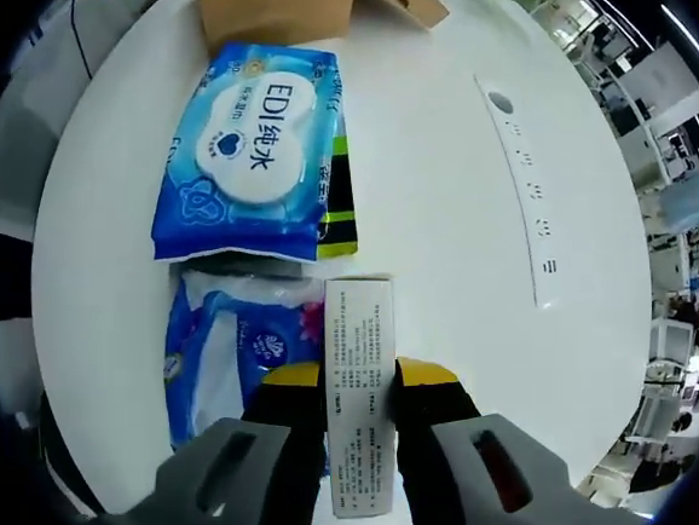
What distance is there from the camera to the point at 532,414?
0.601 ft

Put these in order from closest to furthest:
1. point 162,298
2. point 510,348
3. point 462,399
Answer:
point 462,399 → point 162,298 → point 510,348

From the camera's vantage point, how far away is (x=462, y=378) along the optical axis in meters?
0.177

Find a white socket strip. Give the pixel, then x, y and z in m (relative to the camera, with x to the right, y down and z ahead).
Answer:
(523, 168), at (0.192, -0.102, 0.221)

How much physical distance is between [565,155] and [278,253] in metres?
0.400

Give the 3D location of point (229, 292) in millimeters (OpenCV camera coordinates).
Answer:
(-60, 15, 116)

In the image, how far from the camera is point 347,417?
86 mm

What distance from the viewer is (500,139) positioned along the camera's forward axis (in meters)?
0.221

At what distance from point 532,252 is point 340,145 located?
207 mm

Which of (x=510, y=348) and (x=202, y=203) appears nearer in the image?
(x=202, y=203)

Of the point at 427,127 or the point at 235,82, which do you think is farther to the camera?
the point at 427,127

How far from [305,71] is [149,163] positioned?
153 mm

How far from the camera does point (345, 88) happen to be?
197mm

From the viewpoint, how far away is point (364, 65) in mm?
206

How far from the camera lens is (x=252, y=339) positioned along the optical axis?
0.104m

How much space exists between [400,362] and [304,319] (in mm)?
51

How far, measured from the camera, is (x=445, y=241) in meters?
0.189

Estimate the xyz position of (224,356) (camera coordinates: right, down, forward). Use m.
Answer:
(-0.055, 0.042, 0.097)

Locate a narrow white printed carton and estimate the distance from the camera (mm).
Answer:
[359, 411], 87 mm
